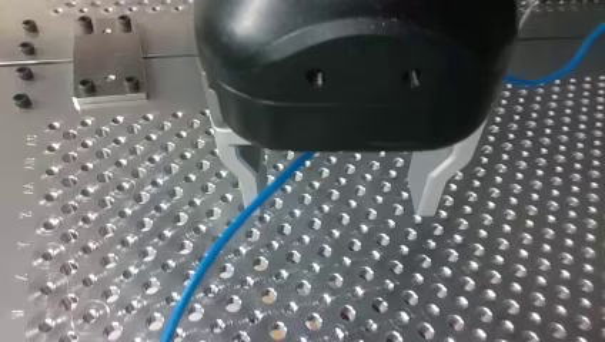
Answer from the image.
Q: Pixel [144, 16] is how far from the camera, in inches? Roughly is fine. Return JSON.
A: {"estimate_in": 15}
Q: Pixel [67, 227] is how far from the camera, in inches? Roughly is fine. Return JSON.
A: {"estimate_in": 10}
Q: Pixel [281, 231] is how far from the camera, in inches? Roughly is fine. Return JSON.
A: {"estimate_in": 11}
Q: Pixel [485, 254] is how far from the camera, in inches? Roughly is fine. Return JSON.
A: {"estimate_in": 11}
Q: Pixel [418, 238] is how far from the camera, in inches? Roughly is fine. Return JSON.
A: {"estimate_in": 11}
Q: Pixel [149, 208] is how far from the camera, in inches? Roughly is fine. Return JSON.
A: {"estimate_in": 10}
